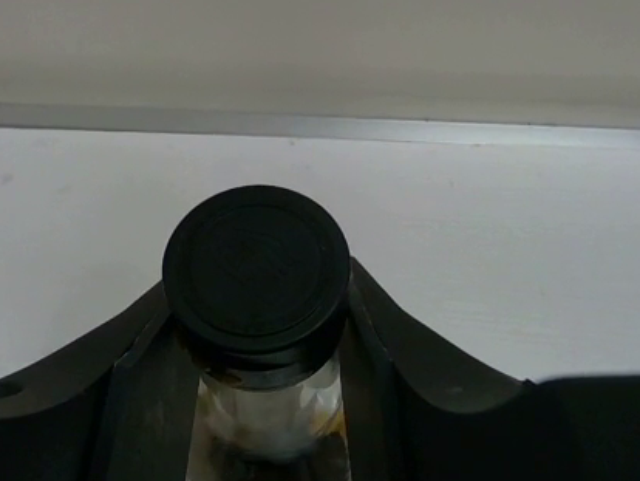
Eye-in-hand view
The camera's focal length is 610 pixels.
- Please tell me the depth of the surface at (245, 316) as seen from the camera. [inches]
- 4.0 in
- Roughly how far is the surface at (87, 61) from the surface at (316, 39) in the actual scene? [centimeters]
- 17.5 cm
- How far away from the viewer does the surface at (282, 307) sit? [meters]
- 0.102 m
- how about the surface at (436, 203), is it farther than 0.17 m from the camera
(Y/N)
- Y
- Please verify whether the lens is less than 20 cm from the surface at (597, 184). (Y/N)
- N
